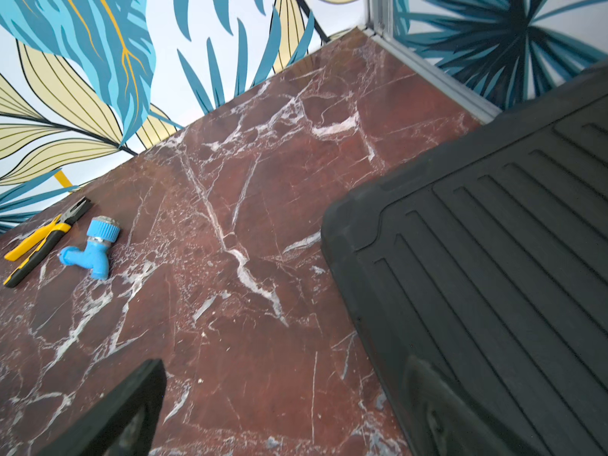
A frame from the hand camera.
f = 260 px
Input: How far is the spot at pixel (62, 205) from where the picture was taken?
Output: 47.1 centimeters.
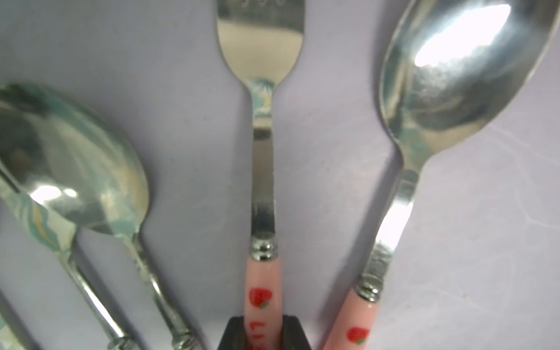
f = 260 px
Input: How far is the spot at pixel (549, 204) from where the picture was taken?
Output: 9.2 centimeters.
